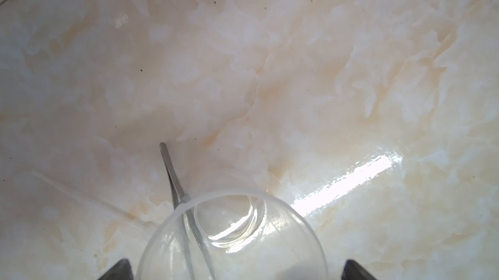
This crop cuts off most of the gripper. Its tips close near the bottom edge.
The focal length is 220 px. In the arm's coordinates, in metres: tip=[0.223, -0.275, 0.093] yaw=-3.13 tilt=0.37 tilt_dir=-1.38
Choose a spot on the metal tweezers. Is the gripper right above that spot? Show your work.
Metal tweezers: pixel (178, 197)
Where the gripper would land: (240, 201)
Error right in the picture: about -0.051 m
Error up in the picture: about 0.003 m
Picture right, in the arm's axes = (cos(yaw), sin(yaw)) = (cos(-3.13), sin(-3.13)) = (-1.000, -0.012)
Picture up, in the arm's axes = (-sin(yaw), cos(yaw)) = (0.012, -1.000)
Move = error right * picture right + error up * picture up = -0.051 * (-1.000, -0.012) + 0.003 * (0.012, -1.000) = (0.051, -0.002) m
Goal = tip + move = (0.223, -0.275) + (0.051, -0.002) = (0.274, -0.277) m
Distance to move = sqrt(0.051^2 + (-0.002)^2) = 0.051 m
Lined up (within 0.02 m)? 0.051 >= 0.02, so no
